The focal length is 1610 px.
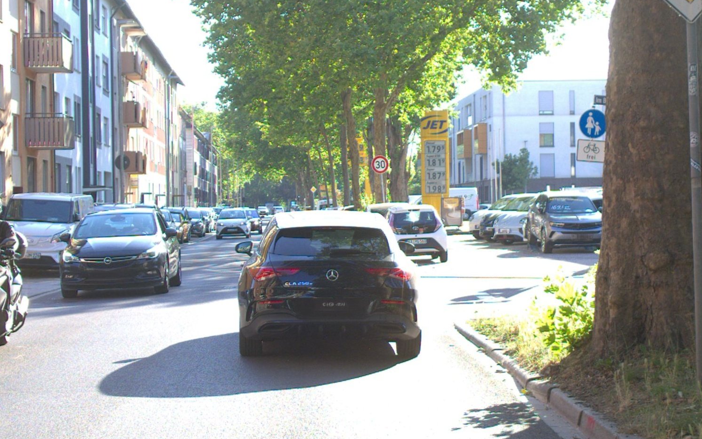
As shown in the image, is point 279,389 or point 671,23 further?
point 279,389

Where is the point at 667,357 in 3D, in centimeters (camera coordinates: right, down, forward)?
(228, 99, 1162)

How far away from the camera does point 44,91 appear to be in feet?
191

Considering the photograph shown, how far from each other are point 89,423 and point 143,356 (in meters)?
4.80

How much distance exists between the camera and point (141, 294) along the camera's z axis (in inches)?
1045

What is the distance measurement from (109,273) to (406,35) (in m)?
23.2

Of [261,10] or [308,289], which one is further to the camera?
[261,10]

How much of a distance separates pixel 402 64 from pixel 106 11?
1121 inches

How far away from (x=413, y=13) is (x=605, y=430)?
124ft

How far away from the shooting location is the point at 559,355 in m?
14.0

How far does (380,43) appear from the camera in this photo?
154ft

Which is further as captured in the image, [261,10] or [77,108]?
[77,108]

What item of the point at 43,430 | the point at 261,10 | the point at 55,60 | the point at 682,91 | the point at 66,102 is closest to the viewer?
the point at 43,430

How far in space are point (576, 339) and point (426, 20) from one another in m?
38.2

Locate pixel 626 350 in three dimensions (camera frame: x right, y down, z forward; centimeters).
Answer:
(205, 96, 1201)

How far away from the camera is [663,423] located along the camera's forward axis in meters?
9.63

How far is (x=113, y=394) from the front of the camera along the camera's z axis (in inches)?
513

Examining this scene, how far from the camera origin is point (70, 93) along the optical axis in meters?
65.2

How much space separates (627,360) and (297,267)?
3896 mm

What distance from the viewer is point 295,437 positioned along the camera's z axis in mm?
10495

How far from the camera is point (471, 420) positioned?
1141 cm

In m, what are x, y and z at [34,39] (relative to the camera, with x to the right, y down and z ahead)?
(-10.99, -6.21, 56.02)

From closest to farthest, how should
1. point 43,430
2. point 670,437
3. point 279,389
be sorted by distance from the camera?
point 670,437 → point 43,430 → point 279,389
